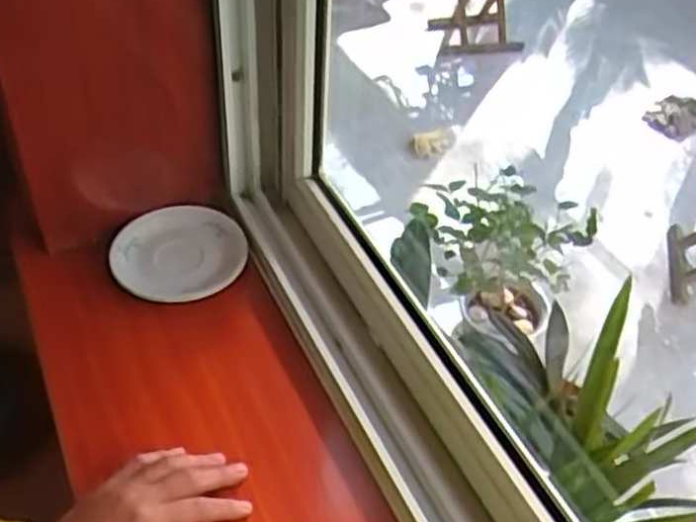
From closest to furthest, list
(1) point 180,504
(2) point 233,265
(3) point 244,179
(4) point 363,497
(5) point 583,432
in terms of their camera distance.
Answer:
(1) point 180,504 → (4) point 363,497 → (2) point 233,265 → (3) point 244,179 → (5) point 583,432

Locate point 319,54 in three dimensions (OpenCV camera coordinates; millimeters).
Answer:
(-30, -218, 836)

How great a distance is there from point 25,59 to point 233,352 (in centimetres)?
62.8

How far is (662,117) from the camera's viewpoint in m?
2.460

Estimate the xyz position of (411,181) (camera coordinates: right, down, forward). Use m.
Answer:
(0.186, -0.235, 2.349)

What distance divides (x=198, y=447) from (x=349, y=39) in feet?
7.116

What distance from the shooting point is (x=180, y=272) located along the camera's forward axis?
814 mm

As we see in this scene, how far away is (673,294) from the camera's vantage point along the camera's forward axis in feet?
6.463

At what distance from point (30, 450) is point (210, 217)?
1.038 metres

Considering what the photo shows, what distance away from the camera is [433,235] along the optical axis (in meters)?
1.514

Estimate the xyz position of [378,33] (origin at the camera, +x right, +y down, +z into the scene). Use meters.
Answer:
(0.102, -0.790, 2.750)

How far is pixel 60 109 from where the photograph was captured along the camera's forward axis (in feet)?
3.914

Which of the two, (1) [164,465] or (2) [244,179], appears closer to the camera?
(1) [164,465]

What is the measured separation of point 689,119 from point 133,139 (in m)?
1.808

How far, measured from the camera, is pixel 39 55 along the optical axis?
1.106 m

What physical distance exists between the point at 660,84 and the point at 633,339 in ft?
4.014

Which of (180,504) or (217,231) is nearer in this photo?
(180,504)

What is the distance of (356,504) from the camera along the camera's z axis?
2.223 feet

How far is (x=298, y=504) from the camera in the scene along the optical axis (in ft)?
2.177

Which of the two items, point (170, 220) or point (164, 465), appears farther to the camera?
point (170, 220)

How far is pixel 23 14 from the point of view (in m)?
1.009

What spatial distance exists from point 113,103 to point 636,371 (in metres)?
1.345

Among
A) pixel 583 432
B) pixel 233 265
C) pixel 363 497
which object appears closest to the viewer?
pixel 363 497
